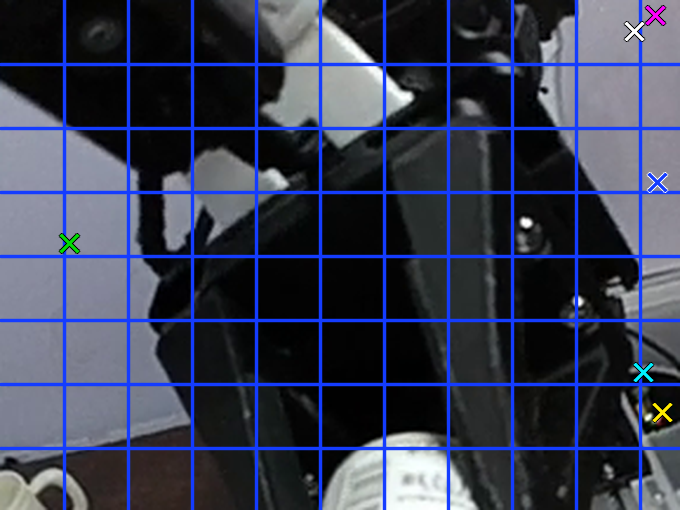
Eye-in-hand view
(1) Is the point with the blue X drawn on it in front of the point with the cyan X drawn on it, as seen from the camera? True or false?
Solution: False
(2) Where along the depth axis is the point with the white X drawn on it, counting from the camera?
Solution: About 73.5 cm
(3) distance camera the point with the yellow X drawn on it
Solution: About 63.2 cm
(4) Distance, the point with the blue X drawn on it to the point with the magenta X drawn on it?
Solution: About 17.9 cm
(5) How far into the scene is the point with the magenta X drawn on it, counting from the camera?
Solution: About 72.6 cm
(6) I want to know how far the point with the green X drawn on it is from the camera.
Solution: About 84.1 cm
